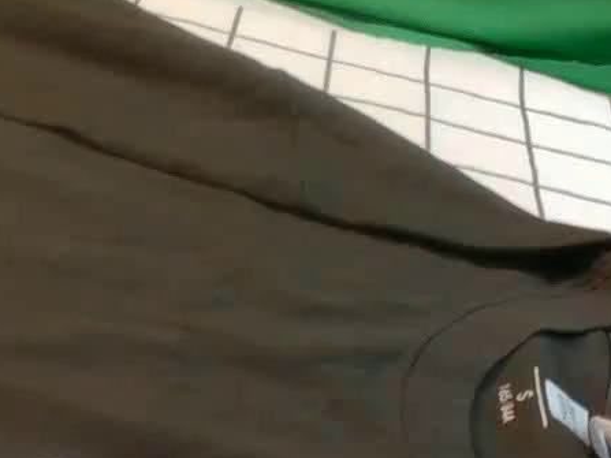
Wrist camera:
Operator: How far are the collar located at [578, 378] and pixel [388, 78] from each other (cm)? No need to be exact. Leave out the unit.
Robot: 22
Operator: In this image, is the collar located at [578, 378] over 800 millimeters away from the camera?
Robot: no
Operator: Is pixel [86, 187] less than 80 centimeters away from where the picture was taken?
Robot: yes
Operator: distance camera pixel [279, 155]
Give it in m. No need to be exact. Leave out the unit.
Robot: 0.50
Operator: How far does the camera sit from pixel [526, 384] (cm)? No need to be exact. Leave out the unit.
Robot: 41
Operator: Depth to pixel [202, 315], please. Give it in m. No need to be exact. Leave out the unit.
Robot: 0.40
